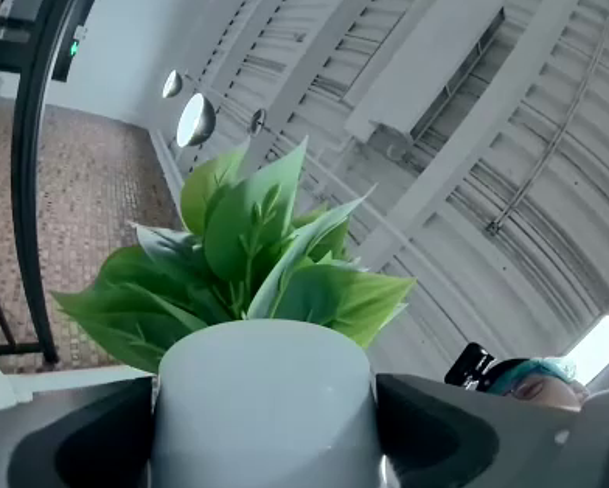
distance from the surface at [55, 263] to the surface at [90, 378] is roughly 113 centimeters
The difference in camera distance, the surface at [339, 123] minus the surface at [90, 378], is 139 centimeters.
Between the surface at [269, 69] and the surface at [381, 171], the distance is 254 centimeters.
The distance separating the surface at [339, 123] and the surface at [438, 78] is roughly 106 centimeters.
The camera's distance to the surface at [381, 171] is greater than its distance to the surface at [438, 78] by 58 centimeters.
In this image, the depth of the surface at [269, 69] is roughly 309 centimeters.
The surface at [55, 263] is farther from the camera than the surface at [75, 327] by 18 centimeters.
